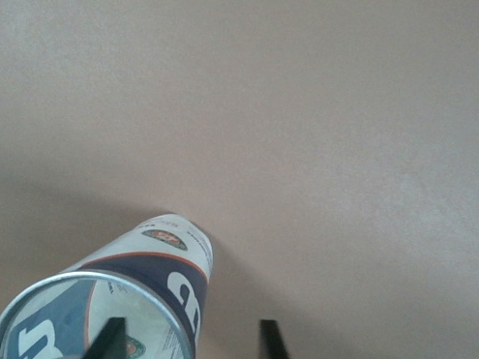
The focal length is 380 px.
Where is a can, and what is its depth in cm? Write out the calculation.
Position in the image: (147, 278)
Edges: (6, 306), (199, 335)
Span in pixels = sqrt((199 - 6)^2 + (335 - 306)^2) = 195 px
Real span: about 7.5 cm
Depth = focal length * real span / span in pixels = 380 * 7.5 / 195 = 14.6 cm
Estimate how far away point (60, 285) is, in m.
0.181
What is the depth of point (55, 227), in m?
0.338
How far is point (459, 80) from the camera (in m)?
0.317
